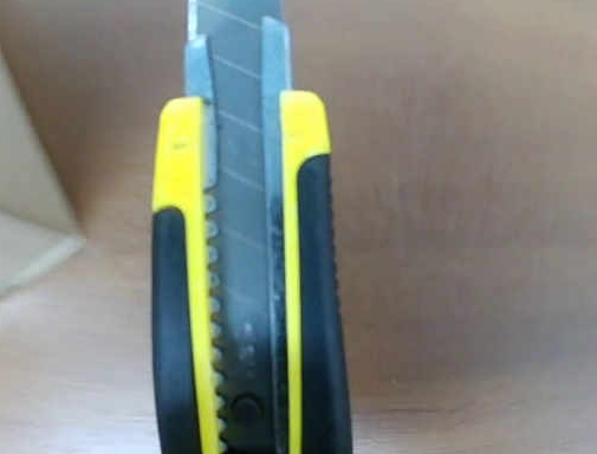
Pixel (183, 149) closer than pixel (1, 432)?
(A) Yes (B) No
A
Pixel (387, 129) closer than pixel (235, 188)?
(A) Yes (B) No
B
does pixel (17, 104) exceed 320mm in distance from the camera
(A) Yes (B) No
B
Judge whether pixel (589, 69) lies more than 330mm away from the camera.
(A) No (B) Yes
A
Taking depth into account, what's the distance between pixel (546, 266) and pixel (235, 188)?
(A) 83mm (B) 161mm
B
